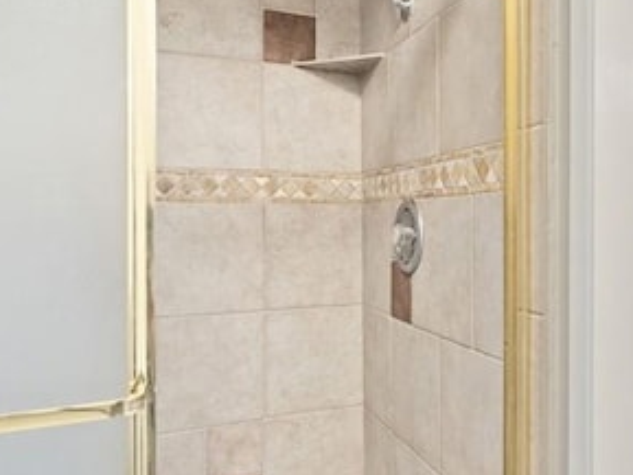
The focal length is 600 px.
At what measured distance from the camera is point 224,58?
5.49 feet

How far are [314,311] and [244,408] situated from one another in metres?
0.31

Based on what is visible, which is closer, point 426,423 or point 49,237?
point 49,237

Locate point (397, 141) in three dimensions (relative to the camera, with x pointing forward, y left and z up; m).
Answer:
(1.44, -0.20, 0.23)

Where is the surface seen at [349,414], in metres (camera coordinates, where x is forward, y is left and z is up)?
(1.76, -0.11, -0.51)

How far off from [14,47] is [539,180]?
605 mm

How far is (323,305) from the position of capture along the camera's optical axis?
1756 millimetres

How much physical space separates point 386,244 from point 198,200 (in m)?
0.51

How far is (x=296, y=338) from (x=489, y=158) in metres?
0.94

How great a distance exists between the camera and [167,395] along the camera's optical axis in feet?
5.50

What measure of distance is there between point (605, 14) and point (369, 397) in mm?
1257

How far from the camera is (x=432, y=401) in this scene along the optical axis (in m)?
1.23

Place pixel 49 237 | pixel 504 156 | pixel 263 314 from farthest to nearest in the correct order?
pixel 263 314 → pixel 504 156 → pixel 49 237

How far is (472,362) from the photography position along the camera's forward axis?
103cm

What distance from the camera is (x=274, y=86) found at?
171 cm

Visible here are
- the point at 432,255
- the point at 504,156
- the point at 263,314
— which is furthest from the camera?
the point at 263,314

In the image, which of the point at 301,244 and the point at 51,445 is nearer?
the point at 51,445

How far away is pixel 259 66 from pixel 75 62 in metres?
1.11

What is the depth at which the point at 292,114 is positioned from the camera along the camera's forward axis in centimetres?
172

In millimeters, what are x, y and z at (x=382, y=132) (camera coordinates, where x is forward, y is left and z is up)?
(1563, -180, 274)

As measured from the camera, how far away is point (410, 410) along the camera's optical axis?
4.48 ft

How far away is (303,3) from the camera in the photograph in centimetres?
175

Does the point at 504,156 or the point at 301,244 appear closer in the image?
the point at 504,156
